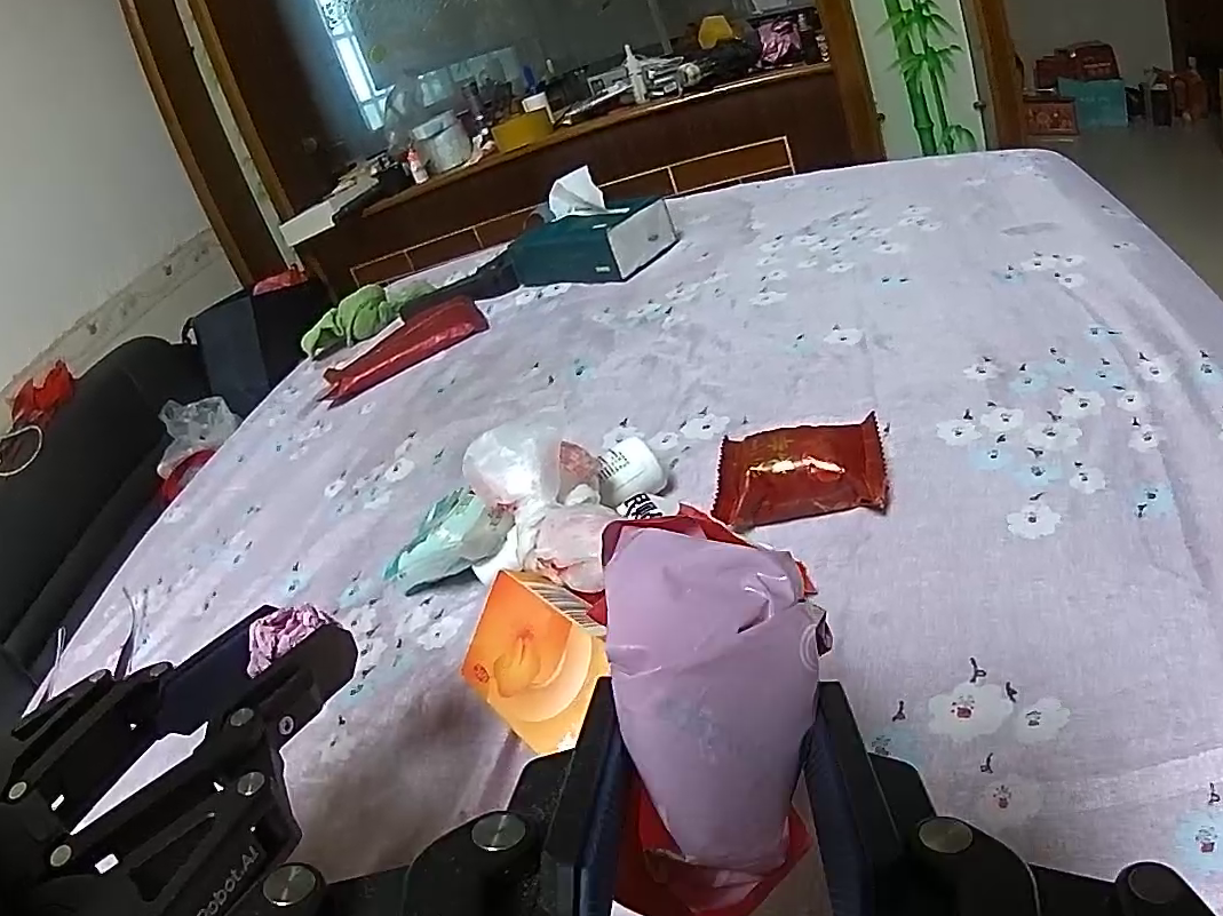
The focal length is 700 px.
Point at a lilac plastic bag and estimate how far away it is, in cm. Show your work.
Position in the image: (709, 644)
Opposite edges: (614, 702), (816, 694)
Size in pixels = √((816 - 614)² + (702 - 694)²) = 202 px
Physical size ≈ 3.2 cm
Distance from the camera = focal length × physical size / size in pixels = 700 × 3.2 / 202 = 11.1 cm
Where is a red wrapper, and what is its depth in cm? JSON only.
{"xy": [698, 884], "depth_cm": 10.9}
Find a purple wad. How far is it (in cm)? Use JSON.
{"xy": [283, 627], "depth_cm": 17.9}
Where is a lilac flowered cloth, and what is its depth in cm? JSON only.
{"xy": [1127, 369], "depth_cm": 31.6}
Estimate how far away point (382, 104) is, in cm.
124.5
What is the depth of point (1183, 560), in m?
0.218
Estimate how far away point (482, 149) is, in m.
1.176
